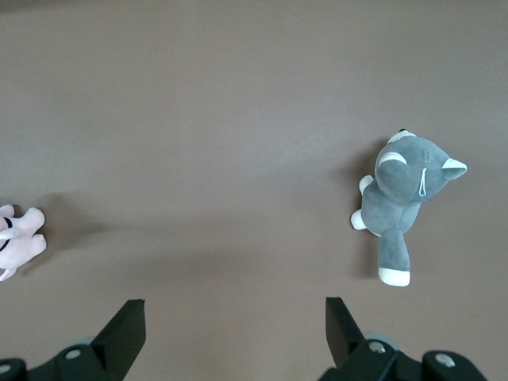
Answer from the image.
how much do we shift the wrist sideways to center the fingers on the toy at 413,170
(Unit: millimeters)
right by 263

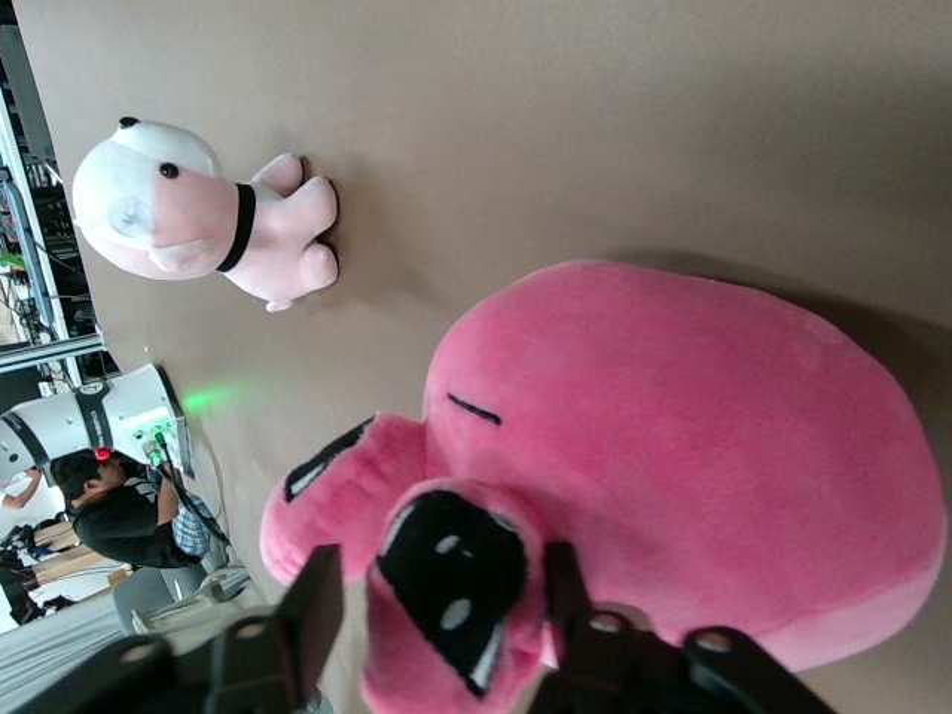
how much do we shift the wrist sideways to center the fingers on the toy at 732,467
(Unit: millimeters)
right by 73

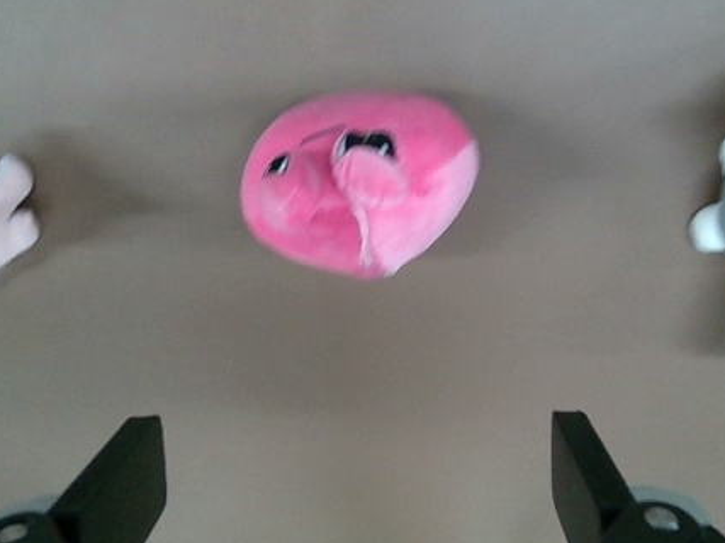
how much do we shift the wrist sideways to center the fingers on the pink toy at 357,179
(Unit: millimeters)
left by 15

